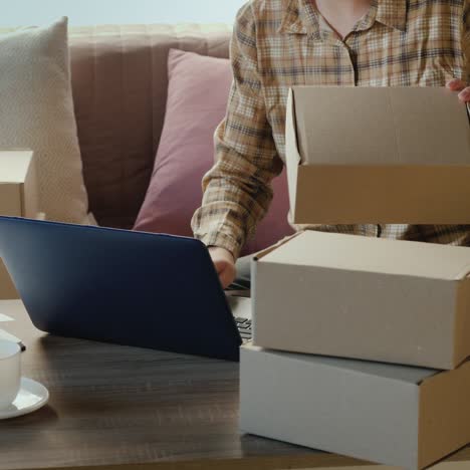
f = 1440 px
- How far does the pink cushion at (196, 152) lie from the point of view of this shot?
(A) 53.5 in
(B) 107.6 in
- B
